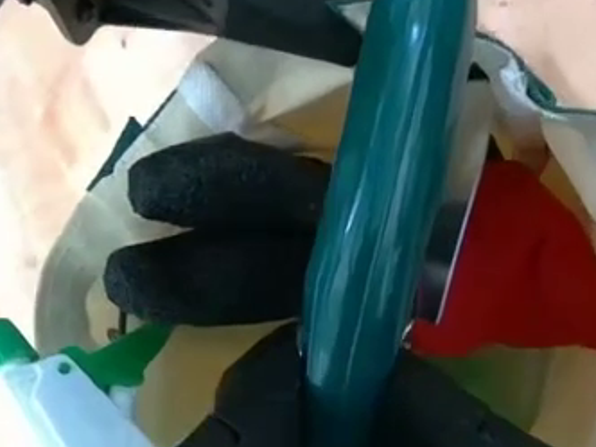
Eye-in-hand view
Pixel (x=379, y=243) lies at roughly 86 mm from the camera.
Looking at the shears at (x=341, y=386) and the red-and-black glove at (x=228, y=225), the one further back is the red-and-black glove.
As far as I can tell, the green-and-white spray bottle at (x=60, y=399) is 139 mm from the camera.
